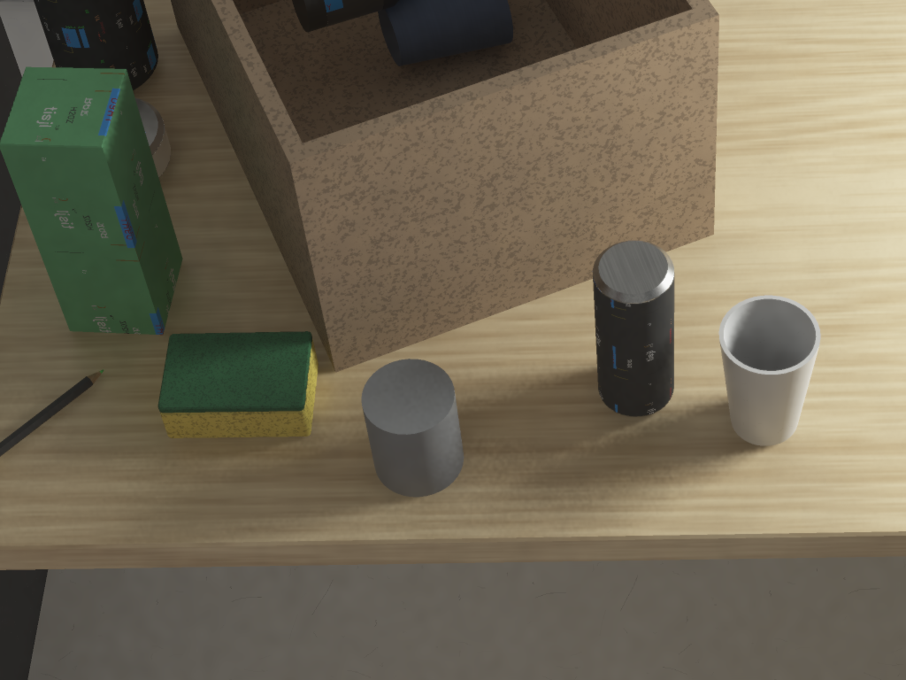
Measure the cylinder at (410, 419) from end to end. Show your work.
True size ~ 9.5 cm
Endpoints: (402, 359), (422, 496)
Apparent size = sqrt((422 - 402)**2 + (496 - 359)**2) = 138 px
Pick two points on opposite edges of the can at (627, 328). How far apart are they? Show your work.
True size ~ 5.1 cm
Endpoints: (595, 328), (673, 328)
Apparent size = 673 - 595 = 78 px
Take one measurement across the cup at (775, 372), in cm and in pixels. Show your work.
True size ~ 6.0 cm
Endpoints: (722, 358), (809, 381)
Apparent size = sqrt((809 - 722)**2 + (381 - 358)**2) = 90 px
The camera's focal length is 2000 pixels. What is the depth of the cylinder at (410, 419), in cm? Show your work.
Distance from the camera = focal length * true size / apparent size = 2000 * 9.5 / 138 = 137.7 cm
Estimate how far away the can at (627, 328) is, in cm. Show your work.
Distance from the camera = focal length * true size / apparent size = 2000 * 5.1 / 78 = 130.8 cm
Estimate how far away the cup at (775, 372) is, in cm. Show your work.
Distance from the camera = focal length * true size / apparent size = 2000 * 6.0 / 90 = 133.3 cm
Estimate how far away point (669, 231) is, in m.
1.465
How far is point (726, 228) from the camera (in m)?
1.491
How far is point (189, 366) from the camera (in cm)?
140.7
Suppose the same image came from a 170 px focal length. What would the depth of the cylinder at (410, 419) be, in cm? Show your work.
Distance from the camera = focal length * true size / apparent size = 170 * 9.5 / 138 = 11.7 cm
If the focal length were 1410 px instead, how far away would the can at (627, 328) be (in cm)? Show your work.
Distance from the camera = focal length * true size / apparent size = 1410 * 5.1 / 78 = 92.2 cm
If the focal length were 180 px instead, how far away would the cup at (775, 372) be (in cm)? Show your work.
Distance from the camera = focal length * true size / apparent size = 180 * 6.0 / 90 = 12.0 cm
